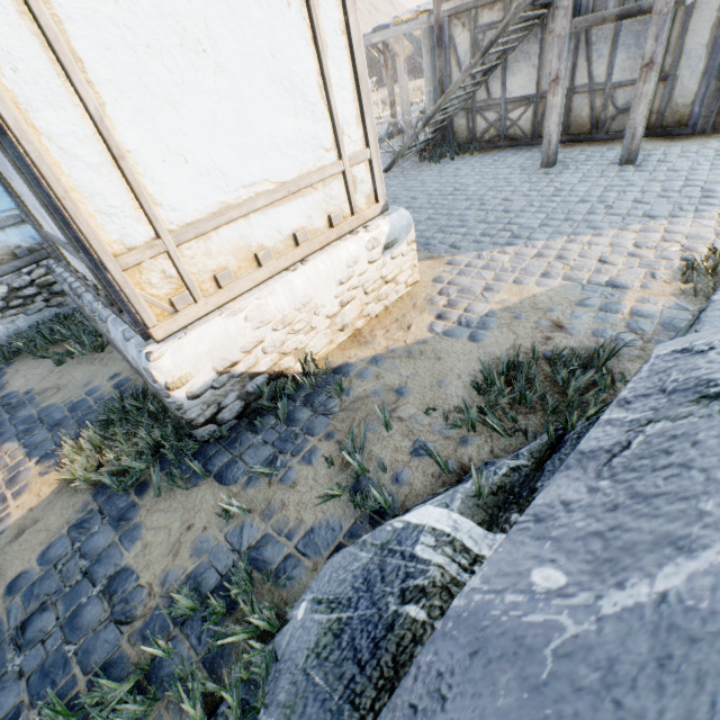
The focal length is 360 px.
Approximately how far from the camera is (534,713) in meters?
1.02

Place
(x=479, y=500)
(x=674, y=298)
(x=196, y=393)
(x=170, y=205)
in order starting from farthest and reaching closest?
1. (x=674, y=298)
2. (x=196, y=393)
3. (x=170, y=205)
4. (x=479, y=500)

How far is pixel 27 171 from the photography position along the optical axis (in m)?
2.24

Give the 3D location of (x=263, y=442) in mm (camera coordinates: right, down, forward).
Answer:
(-871, 749, 3260)

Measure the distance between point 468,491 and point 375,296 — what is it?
8.77ft

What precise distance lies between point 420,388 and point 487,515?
1.34 m

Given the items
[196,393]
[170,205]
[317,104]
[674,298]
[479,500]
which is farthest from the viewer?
[674,298]

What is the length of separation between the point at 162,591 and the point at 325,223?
347 centimetres

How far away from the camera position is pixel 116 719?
177cm

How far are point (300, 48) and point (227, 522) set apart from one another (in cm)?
393

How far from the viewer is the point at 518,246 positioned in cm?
511

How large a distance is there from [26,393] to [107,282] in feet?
11.2

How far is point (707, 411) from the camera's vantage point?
1.30 meters

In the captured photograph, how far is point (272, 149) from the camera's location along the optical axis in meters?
3.18

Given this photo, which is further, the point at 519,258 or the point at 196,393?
the point at 519,258

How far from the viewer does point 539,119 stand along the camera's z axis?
859 cm

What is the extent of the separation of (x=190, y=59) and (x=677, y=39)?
8.95 meters

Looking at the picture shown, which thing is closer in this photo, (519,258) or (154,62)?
(154,62)

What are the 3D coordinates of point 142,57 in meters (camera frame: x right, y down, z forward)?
(-1.43, -1.99, 2.37)

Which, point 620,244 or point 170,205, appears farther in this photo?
point 620,244

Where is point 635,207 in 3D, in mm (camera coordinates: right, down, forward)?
(4056, -2248, 5309)

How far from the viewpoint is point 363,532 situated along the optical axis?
2449mm

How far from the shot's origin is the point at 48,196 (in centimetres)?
235
